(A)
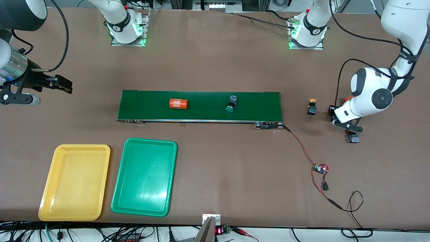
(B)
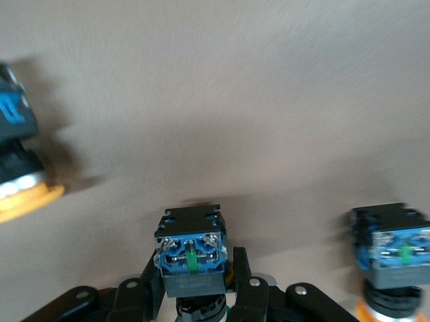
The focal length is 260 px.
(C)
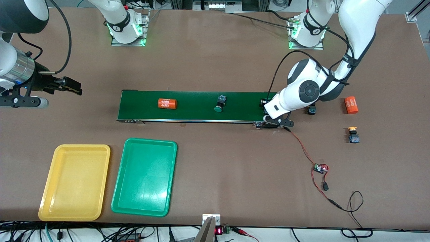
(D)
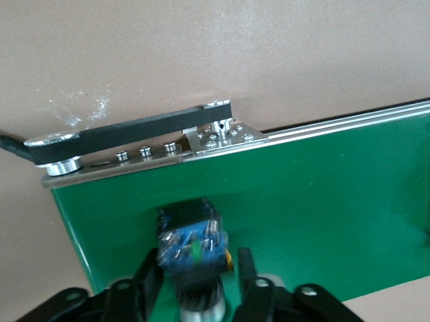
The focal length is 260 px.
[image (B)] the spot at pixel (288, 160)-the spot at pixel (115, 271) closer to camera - the spot at pixel (288, 160)
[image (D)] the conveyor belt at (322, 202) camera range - 181 mm
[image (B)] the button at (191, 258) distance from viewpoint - 135 mm
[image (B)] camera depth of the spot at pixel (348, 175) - 157 mm
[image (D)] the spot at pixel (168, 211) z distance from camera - 157 mm
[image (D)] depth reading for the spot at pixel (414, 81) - 246 mm
